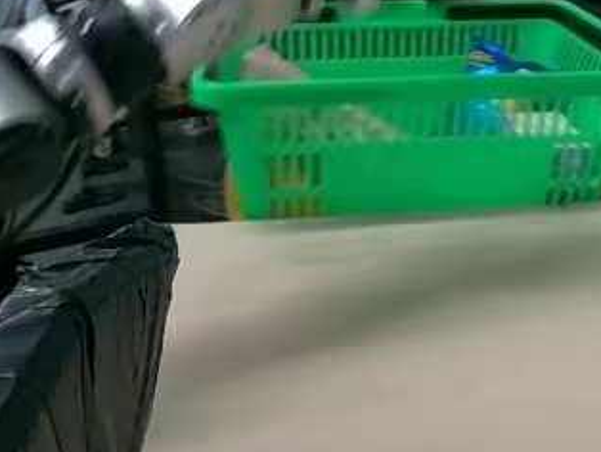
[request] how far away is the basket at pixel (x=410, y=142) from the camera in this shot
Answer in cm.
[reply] 61.8
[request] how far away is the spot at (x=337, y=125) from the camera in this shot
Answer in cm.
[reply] 60.3
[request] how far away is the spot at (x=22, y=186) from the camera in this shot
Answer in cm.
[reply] 37.9
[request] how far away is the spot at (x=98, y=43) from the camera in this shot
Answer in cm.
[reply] 38.3
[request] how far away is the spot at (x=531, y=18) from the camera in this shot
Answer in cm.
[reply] 78.3
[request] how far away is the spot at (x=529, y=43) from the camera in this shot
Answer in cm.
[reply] 79.3
